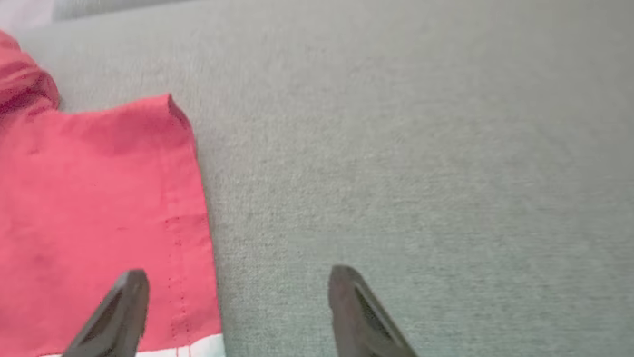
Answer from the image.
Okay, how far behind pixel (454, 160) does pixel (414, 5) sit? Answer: about 13.6 centimeters
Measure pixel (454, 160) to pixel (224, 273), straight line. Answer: about 12.1 centimeters
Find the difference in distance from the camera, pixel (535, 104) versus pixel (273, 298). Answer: about 8.9 centimeters
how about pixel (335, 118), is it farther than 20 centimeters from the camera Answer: yes
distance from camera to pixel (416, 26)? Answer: about 33.3 centimeters
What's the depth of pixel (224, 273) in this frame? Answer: about 17.8 centimeters
